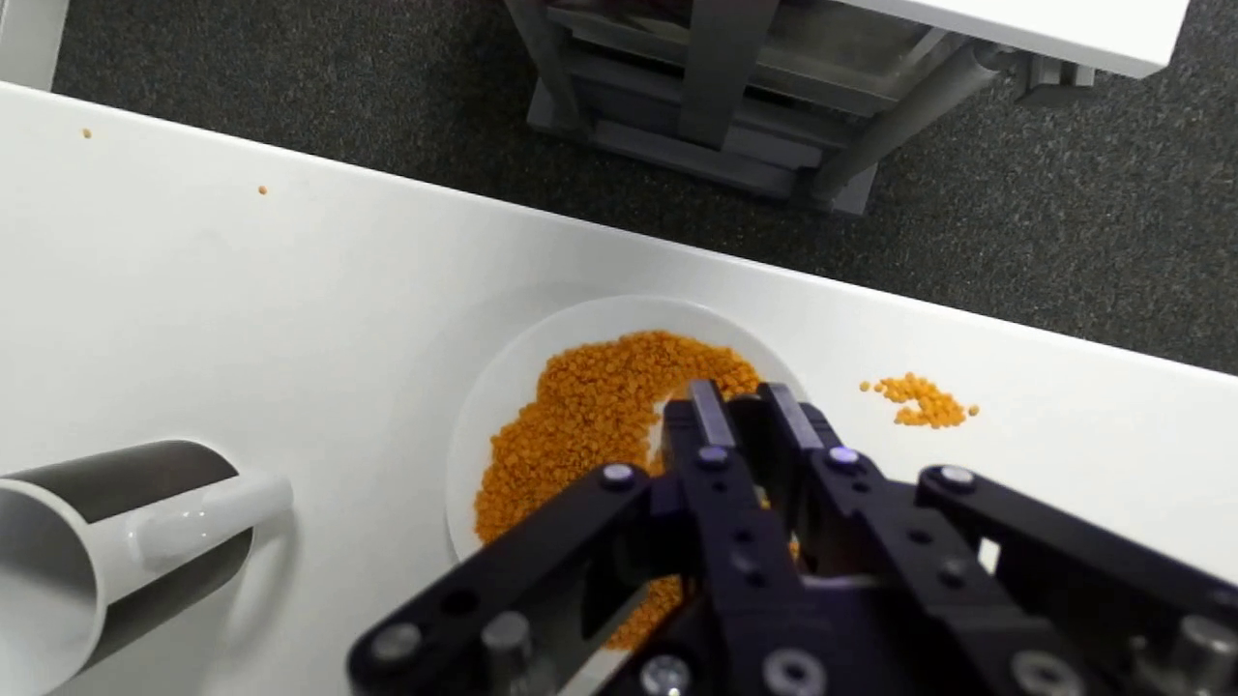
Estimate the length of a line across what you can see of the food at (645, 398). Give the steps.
Actual span: about 13.1 cm
Edges: (492, 461), (743, 359)
Span in pixels = sqrt((743 - 492)^2 + (461 - 359)^2) = 271 px
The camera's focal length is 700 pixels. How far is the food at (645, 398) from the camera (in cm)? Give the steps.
Distance from the camera = focal length * actual span / span in pixels = 700 * 13.1 / 271 = 33.8 cm
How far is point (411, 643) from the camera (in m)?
0.082
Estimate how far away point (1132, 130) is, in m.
1.187
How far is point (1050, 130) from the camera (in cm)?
119.1
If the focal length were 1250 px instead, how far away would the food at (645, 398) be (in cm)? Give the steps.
Distance from the camera = focal length * actual span / span in pixels = 1250 * 13.1 / 271 = 60.4 cm
